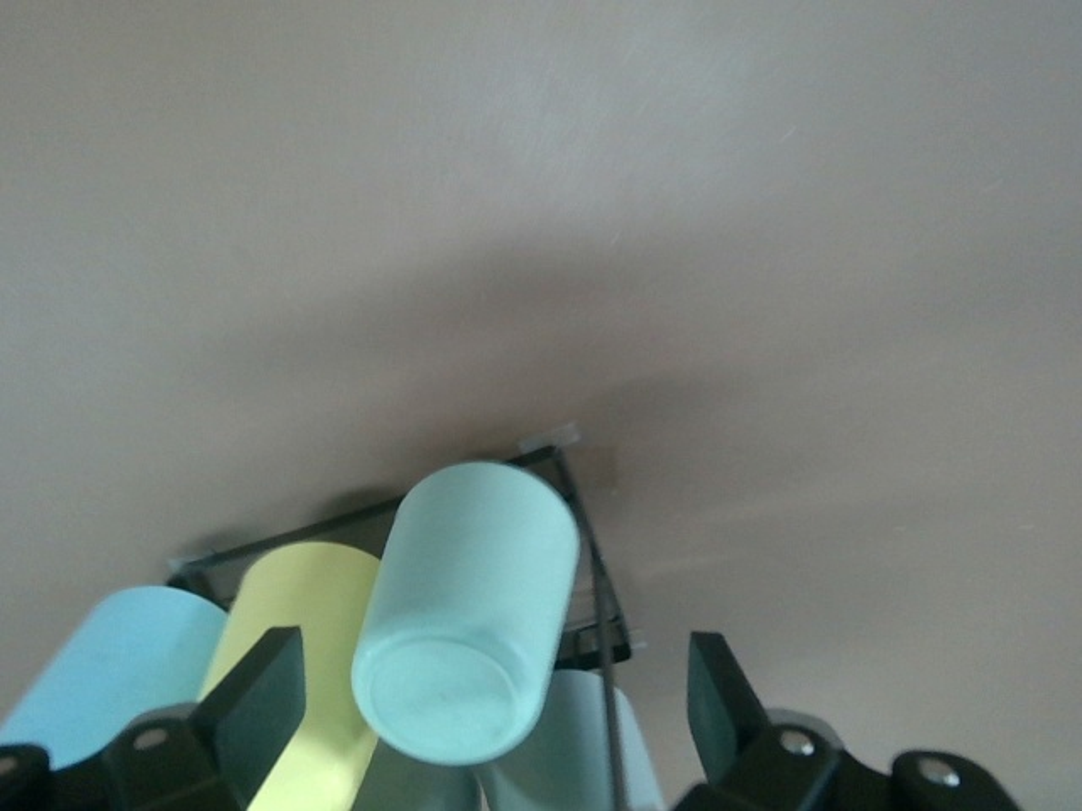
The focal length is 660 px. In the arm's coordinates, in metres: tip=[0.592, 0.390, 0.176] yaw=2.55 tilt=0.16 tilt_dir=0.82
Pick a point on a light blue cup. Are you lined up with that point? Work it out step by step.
Light blue cup: at (464, 620)
Spot straight below the gripper: (514, 547)
Gap right in the picture ≈ -0.013 m
Gap up in the picture ≈ -0.008 m
Picture right, in the arm's axes = (cos(yaw), sin(yaw)) = (cos(2.55), sin(2.55)) = (-0.830, 0.558)
Picture up, in the arm's axes = (-sin(yaw), cos(yaw)) = (-0.558, -0.830)
Move = gap right · picture right + gap up · picture up = -0.013 · (-0.830, 0.558) + (-0.008) · (-0.558, -0.830) = (0.015, -0.001) m
Goal = tip + move = (0.592, 0.390) + (0.015, -0.001) = (0.607, 0.389) m
Length of the move = √(0.015² + (-0.001)²) = 0.015 m
Lined up (within 0.02 m)? 0.015 < 0.02, so yes
